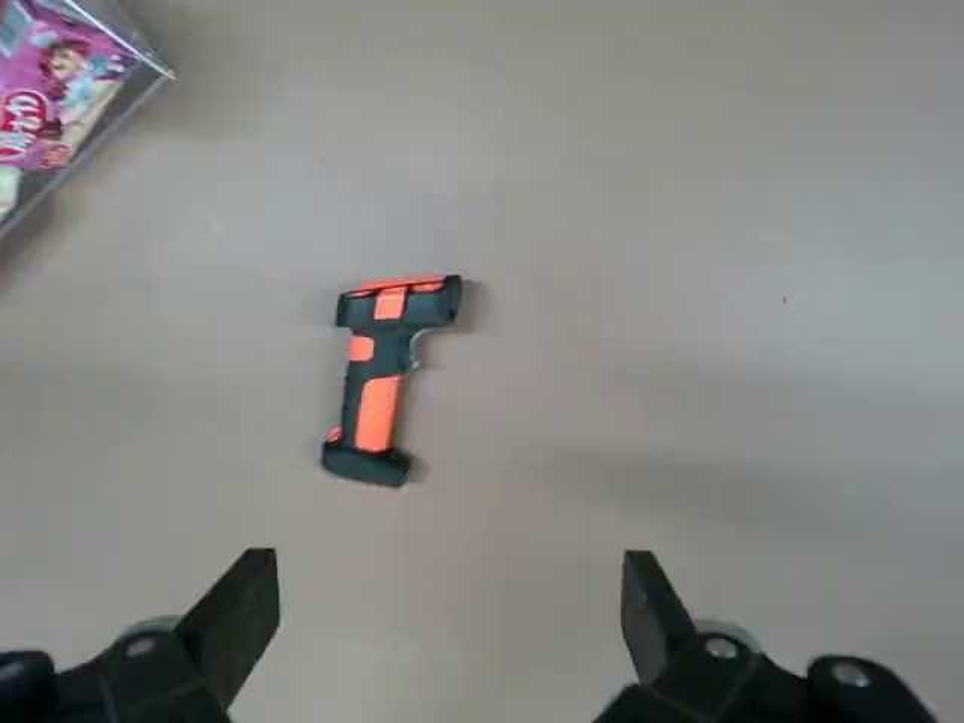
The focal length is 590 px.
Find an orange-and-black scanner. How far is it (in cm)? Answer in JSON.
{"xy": [386, 312], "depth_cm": 46.3}
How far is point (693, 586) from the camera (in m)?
0.54
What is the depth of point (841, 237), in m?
0.50
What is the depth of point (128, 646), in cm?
9.6
